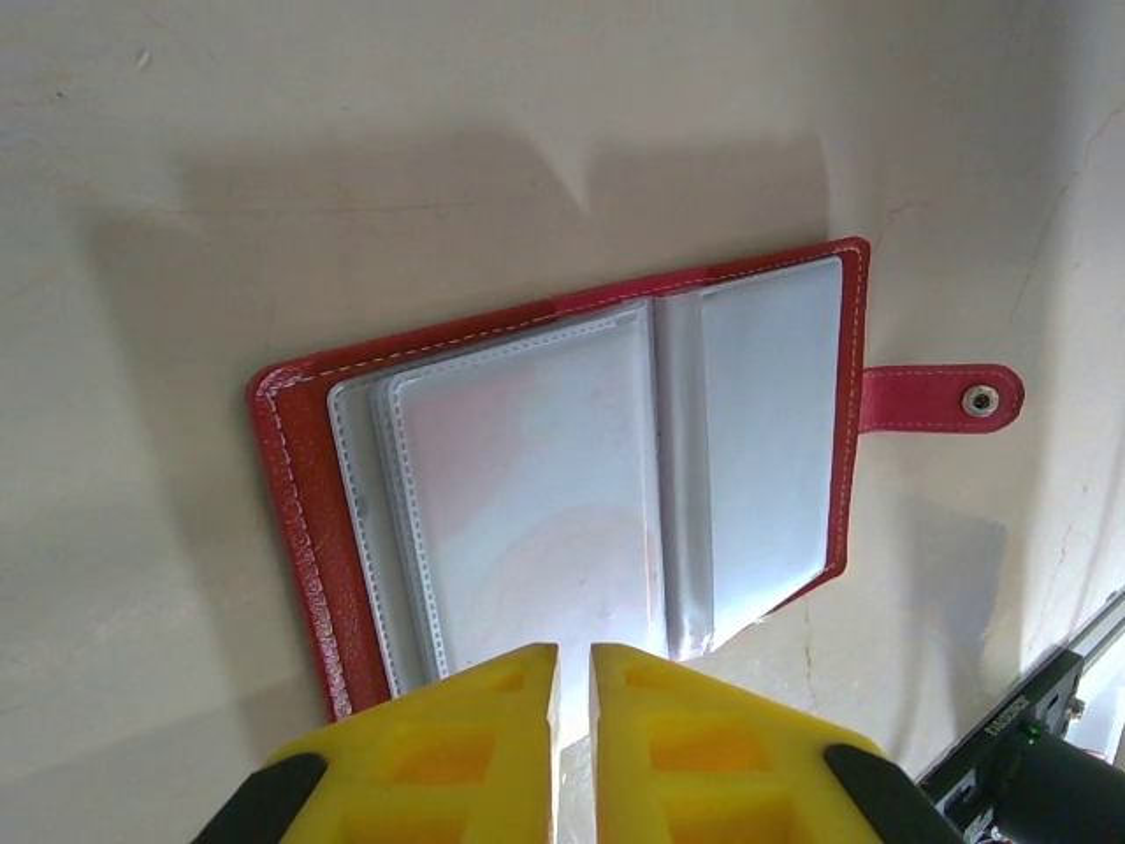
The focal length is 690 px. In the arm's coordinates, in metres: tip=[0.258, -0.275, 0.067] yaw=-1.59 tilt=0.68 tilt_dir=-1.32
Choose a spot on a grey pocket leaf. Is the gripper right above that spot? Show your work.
Grey pocket leaf: pixel (528, 475)
Where the gripper would land: (440, 573)
Error right in the picture ≈ 0.019 m
Error up in the picture ≈ 0.014 m
Picture right, in the arm's axes = (cos(yaw), sin(yaw)) = (cos(-1.59), sin(-1.59)) = (-0.019, -1.000)
Picture up, in the arm's axes = (-sin(yaw), cos(yaw)) = (1.000, -0.019)
Move = error right × picture right + error up × picture up = 0.019 × (-0.019, -1.000) + 0.014 × (1.000, -0.019) = (0.014, -0.019) m
Target = tip + move = (0.258, -0.275) + (0.014, -0.019) = (0.272, -0.294) m
Length of the move = √(0.014² + (-0.019)²) = 0.024 m
Lined up (within 0.02 m)? 0.024 ≥ 0.02, so no
